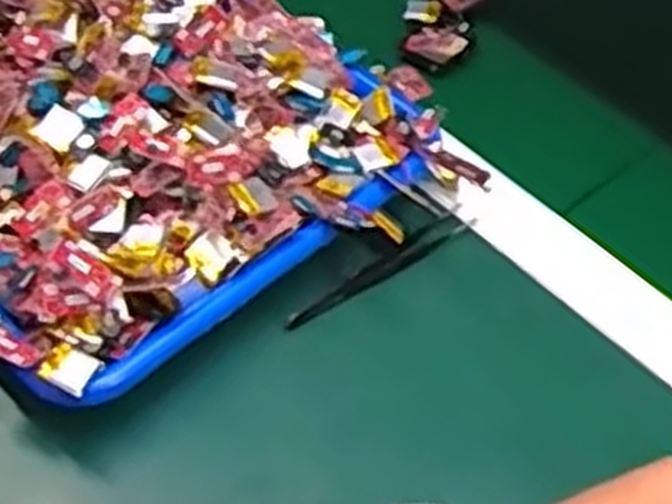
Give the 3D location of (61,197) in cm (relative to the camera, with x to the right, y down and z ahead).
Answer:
(-12.4, -2.5, 50.7)

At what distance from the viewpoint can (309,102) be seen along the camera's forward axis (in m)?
0.59

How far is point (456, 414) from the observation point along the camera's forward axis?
0.59 m

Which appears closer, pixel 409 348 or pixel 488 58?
pixel 409 348

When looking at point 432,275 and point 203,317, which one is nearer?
point 203,317

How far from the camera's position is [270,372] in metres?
0.55

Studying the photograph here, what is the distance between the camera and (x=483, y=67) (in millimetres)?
659

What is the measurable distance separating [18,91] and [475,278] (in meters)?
0.25

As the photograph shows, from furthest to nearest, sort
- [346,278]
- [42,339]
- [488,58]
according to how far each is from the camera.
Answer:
1. [488,58]
2. [346,278]
3. [42,339]

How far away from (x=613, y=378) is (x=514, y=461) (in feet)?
0.22

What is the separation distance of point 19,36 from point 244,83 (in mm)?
116

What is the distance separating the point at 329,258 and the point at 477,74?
177mm

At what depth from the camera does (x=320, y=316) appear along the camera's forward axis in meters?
0.55

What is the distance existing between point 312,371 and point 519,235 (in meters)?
0.13

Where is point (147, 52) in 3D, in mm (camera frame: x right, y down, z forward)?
(-96, -101, 567)

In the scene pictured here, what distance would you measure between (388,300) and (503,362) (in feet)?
0.24

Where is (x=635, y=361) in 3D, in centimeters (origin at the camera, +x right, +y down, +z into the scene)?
(15.5, 5.7, 58.8)

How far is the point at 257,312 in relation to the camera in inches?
20.79

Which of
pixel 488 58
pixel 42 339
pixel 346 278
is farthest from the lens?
pixel 488 58

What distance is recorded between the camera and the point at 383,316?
56.5 cm

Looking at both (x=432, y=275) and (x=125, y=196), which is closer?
(x=125, y=196)

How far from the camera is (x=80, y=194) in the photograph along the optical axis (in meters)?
0.51

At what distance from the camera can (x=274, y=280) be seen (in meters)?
0.53
